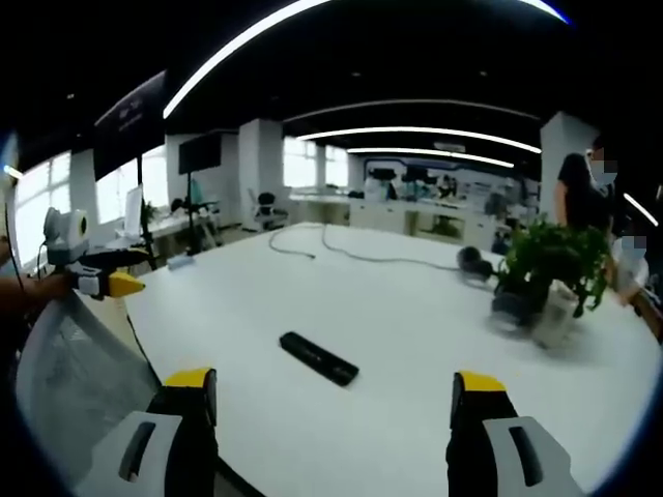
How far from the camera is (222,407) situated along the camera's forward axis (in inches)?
9.05

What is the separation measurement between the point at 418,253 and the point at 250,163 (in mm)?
3759

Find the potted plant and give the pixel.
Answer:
(549, 274)

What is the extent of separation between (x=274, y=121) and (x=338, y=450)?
4.53 metres

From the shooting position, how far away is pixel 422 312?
0.46 m

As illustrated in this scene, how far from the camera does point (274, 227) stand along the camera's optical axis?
10.622ft

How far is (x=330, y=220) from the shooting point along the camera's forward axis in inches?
143.66

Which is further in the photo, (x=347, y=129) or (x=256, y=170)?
(x=347, y=129)

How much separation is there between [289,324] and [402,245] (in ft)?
2.27

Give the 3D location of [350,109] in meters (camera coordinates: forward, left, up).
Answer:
(3.441, -0.371, 3.060)

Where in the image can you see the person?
[582,192]

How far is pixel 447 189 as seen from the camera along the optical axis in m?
4.03

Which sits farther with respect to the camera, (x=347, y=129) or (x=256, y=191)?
(x=347, y=129)

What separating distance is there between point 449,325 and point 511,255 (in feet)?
0.94

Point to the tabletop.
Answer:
[414,321]

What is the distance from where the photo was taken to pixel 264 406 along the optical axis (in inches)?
9.59

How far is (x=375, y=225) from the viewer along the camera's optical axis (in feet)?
9.06

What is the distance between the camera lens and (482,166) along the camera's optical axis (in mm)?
3622

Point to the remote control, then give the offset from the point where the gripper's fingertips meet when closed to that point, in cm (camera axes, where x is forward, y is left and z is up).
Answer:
[319,358], offset (19.3, 3.0, -8.8)

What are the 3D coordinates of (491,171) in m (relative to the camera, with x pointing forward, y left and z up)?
(3.515, -3.500, 2.093)

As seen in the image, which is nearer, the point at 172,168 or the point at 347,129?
the point at 172,168
